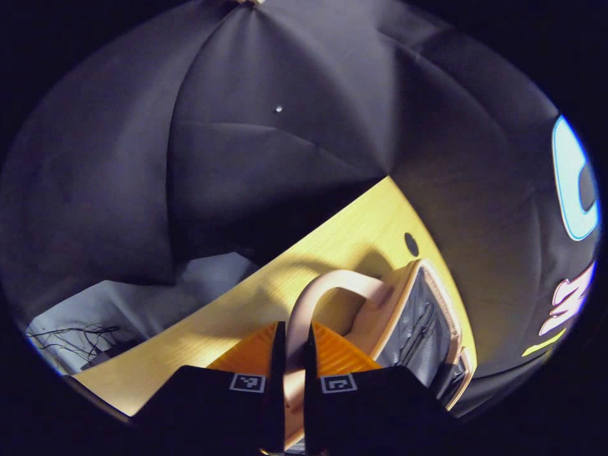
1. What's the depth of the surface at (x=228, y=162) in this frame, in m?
0.351 metres
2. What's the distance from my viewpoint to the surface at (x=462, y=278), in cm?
41.4 centimetres
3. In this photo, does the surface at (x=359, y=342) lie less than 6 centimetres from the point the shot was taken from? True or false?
false
